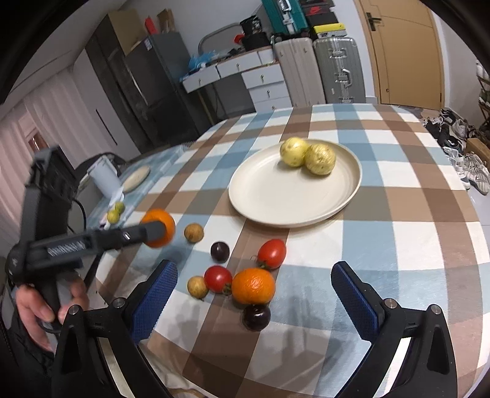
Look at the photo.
the smooth fruit at (254,285) aperture needed - 1.6 inches
distant one of the cream round plate at (271,192), the smooth fruit at (254,285) - the cream round plate
